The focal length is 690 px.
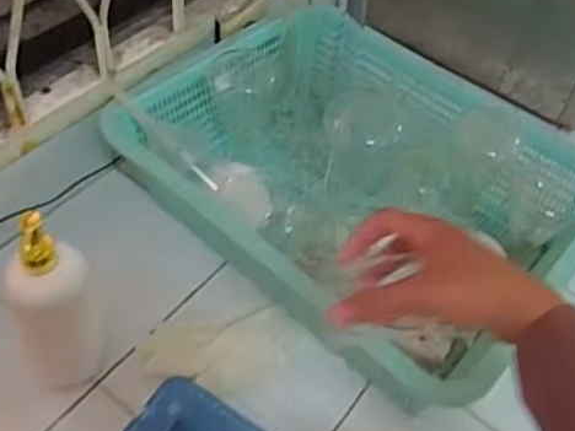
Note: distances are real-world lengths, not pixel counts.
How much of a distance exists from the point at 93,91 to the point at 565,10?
58.4cm

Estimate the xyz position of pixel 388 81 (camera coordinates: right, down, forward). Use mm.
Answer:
(118, -157, 785)

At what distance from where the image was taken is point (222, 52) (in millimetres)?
814

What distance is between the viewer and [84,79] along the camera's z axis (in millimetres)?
737

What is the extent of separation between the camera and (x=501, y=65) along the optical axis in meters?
0.944

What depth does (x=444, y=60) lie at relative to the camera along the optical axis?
1006mm

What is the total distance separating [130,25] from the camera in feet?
2.642

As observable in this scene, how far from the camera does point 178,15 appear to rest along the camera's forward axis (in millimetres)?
783

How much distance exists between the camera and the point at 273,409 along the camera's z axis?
0.671 meters

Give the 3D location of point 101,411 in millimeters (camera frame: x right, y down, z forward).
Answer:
(-173, 181, 674)

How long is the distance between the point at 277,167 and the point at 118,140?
20.8 centimetres

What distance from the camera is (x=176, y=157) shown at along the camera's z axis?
28.74 inches

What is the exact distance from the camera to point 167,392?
0.627m

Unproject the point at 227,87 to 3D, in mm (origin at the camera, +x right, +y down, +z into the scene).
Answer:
(-69, -150, 793)
